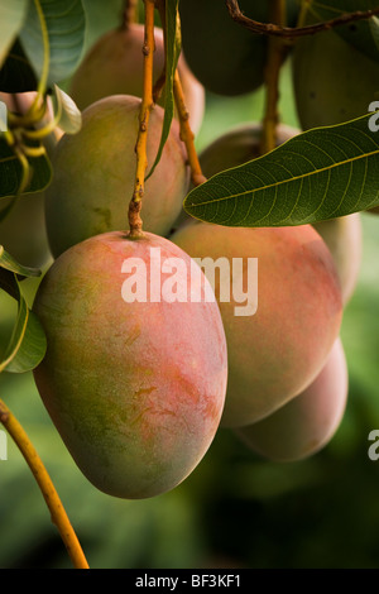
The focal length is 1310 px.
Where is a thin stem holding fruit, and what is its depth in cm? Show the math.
Location: (187, 133)
Edges: (176, 71), (198, 185)
Size in the image = √((198 - 176)² + (185 - 71)²) = 116 px
Actual size ≈ 6.0 cm
Distance = focal length × actual size / size in the image = 1310 × 6.0 / 116 = 67.8 cm
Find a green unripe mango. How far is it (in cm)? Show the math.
Location: (130, 365)
Edges: (100, 236), (156, 494)
Size in the image = √((156 - 100)² + (494 - 236)²) = 264 px
Actual size ≈ 11.6 cm
Distance = focal length × actual size / size in the image = 1310 × 11.6 / 264 = 57.6 cm
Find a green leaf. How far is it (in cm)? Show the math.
Location: (67, 111)
Edges: (57, 85), (76, 133)
Size in the image = √((76 - 57)² + (133 - 85)²) = 52 px
Actual size ≈ 2.1 cm
Distance = focal length × actual size / size in the image = 1310 × 2.1 / 52 = 52.9 cm
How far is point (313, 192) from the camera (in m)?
0.618
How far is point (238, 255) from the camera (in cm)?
66.9
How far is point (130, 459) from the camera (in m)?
0.581
